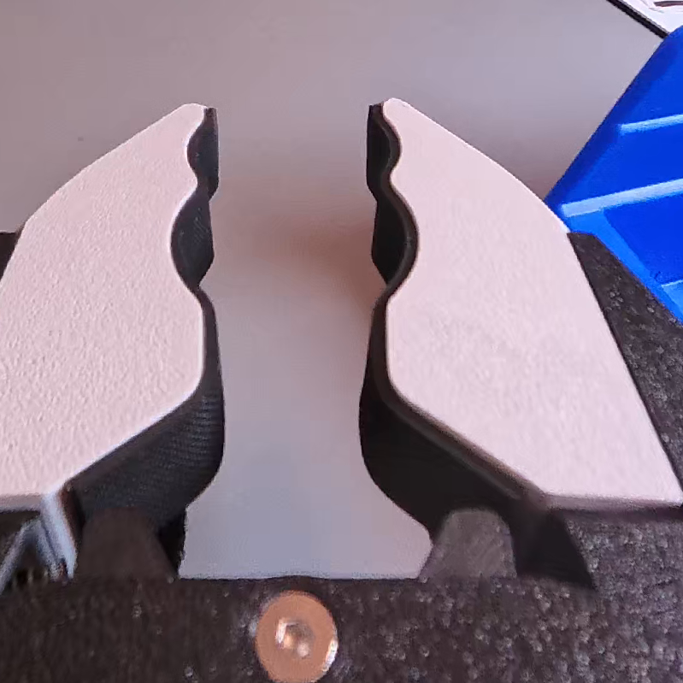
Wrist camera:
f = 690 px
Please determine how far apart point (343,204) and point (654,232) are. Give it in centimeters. 9.7
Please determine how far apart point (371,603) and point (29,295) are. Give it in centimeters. 5.3
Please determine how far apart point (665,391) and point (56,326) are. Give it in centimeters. 6.7
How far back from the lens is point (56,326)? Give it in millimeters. 80
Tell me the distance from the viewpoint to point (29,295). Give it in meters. 0.083
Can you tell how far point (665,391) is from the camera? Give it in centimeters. 7.9
